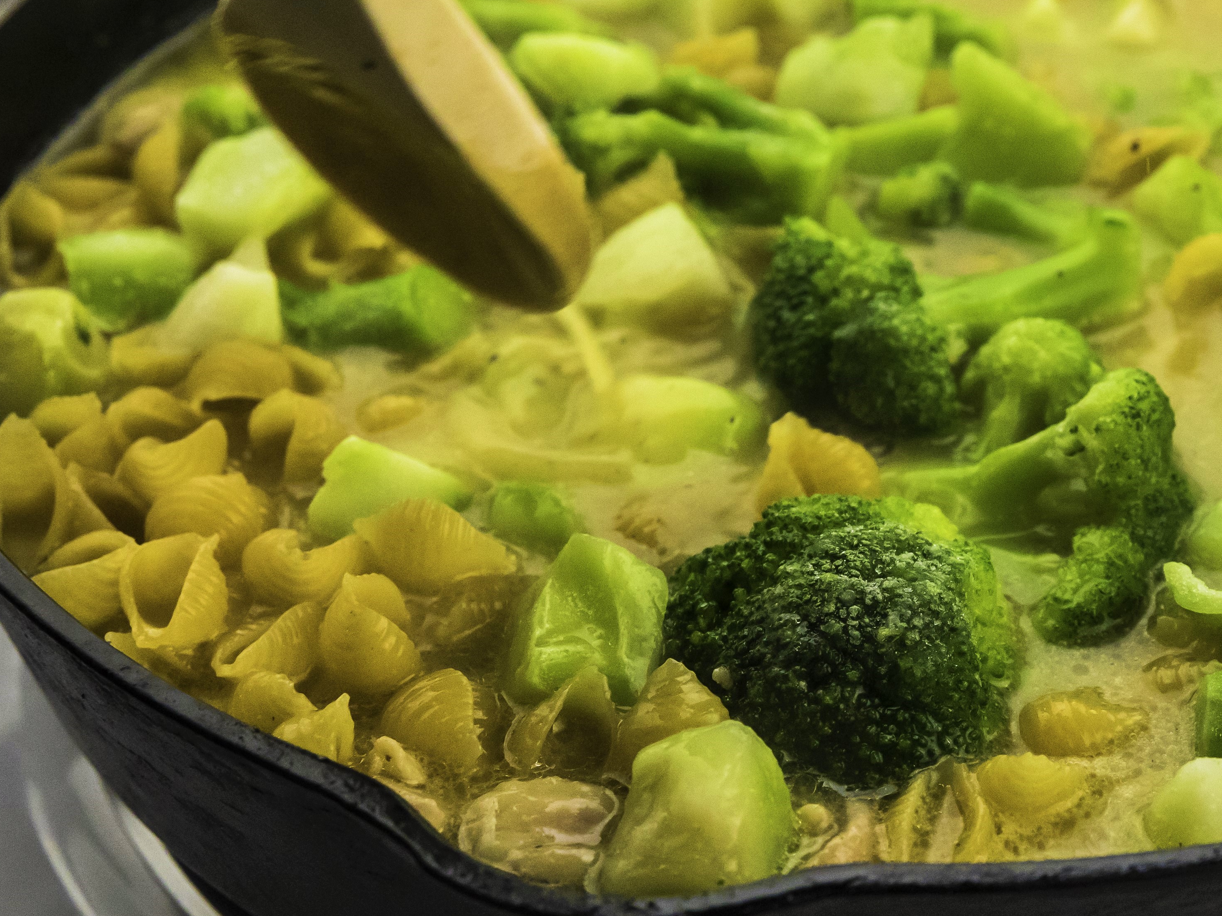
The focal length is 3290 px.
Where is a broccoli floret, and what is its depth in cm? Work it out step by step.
Location: (847, 637)
Endpoints: (672, 576), (1003, 693)
Apparent span = √((1003 - 672)² + (693 - 576)²) = 351 px
Actual span ≈ 5.0 cm
Depth = focal length × actual span / apparent span = 3290 × 5.0 / 351 = 46.9 cm
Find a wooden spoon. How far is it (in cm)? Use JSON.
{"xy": [391, 65], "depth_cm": 43.7}
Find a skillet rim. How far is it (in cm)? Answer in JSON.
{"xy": [1012, 874], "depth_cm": 40.7}
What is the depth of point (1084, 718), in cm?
48.3
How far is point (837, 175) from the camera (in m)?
0.598
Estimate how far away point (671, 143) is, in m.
0.582
